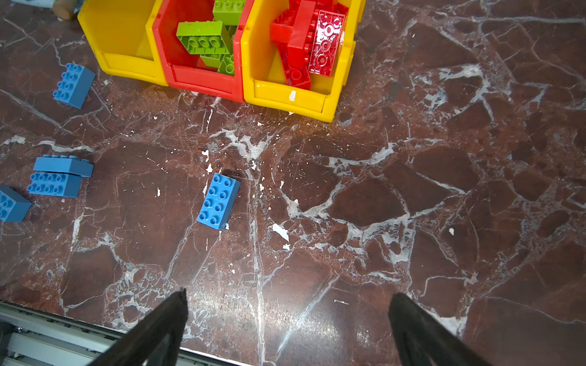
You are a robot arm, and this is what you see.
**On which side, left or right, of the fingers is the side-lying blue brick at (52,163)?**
Left.

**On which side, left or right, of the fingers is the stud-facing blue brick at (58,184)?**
Left.

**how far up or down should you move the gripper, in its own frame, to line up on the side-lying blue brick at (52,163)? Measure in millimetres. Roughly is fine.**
22 millimeters down.

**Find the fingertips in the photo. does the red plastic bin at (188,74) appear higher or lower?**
Higher.

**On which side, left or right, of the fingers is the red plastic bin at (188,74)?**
Left.

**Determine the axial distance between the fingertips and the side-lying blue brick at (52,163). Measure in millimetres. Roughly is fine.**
Approximately 225 millimeters.

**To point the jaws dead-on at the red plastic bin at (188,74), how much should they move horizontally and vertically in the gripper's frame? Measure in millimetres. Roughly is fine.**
129 millimeters left, then 87 millimeters up.

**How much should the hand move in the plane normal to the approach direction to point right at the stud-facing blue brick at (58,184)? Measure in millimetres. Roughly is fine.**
336 millimeters left, then 51 millimeters down.

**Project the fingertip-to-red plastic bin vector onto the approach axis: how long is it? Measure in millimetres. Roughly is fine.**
Approximately 254 millimeters.

